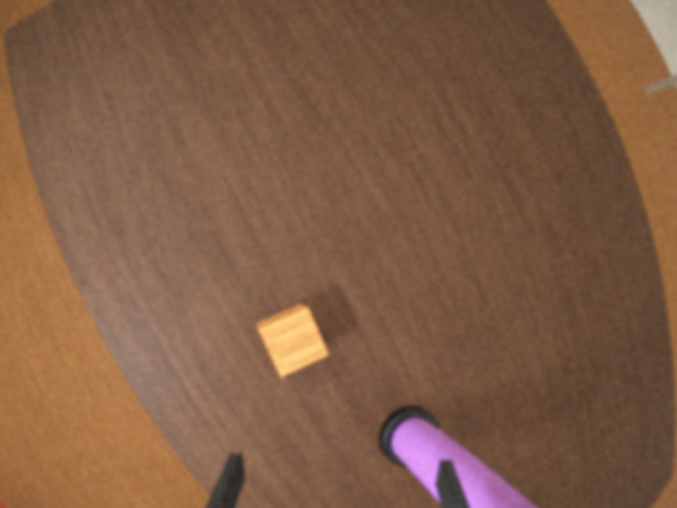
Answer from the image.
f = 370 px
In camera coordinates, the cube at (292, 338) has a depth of 15.2 inches.
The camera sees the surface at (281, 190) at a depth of 18.0 inches.
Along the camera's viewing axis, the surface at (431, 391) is 19.3 inches out.
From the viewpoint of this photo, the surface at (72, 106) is 15.3 inches away.
